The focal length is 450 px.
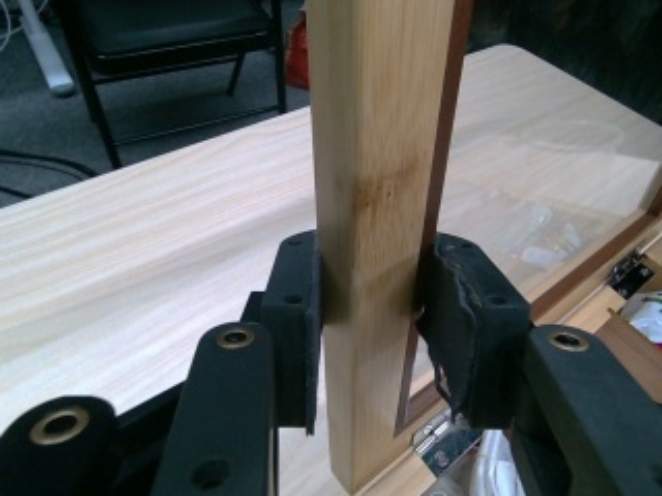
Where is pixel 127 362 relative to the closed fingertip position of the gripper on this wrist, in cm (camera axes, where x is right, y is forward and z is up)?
(-12.4, 13.5, -5.6)

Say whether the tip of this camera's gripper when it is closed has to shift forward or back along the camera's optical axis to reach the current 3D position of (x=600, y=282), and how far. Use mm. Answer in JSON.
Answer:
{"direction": "forward", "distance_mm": 105}

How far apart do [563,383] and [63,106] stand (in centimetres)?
164.9

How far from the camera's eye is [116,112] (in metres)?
1.388

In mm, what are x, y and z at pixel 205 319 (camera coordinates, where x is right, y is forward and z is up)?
(-75, 270, -43)

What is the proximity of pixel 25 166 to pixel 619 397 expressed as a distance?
1.469m

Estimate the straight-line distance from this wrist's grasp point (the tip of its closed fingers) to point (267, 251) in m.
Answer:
0.203

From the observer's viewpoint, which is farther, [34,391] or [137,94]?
[137,94]

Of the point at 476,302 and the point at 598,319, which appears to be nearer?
the point at 476,302

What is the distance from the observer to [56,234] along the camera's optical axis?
299 millimetres

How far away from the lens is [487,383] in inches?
3.04

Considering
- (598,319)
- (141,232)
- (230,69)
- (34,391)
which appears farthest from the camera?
(230,69)

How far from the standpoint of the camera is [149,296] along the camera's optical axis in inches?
10.88

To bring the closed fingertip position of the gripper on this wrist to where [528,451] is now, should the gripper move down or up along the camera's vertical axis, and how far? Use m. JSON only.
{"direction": "down", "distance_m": 0.025}

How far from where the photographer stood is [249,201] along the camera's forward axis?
13.23 inches

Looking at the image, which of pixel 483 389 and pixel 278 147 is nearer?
pixel 483 389

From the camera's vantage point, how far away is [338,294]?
9.3cm

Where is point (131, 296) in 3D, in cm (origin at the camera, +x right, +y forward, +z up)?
(-12.1, 27.5, -3.0)

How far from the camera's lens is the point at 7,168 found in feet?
3.972

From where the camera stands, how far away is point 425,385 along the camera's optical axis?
0.492 feet

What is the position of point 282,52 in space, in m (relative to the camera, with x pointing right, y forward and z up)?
(-0.114, 1.058, 0.461)

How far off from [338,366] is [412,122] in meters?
0.061

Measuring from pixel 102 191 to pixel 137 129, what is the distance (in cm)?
114.9

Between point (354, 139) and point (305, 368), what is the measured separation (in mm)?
40

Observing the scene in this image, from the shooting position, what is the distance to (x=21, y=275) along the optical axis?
0.907 ft

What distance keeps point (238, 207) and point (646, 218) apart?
25.4 cm

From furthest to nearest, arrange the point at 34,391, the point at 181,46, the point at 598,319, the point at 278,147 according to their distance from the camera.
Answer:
the point at 181,46 > the point at 278,147 > the point at 34,391 > the point at 598,319
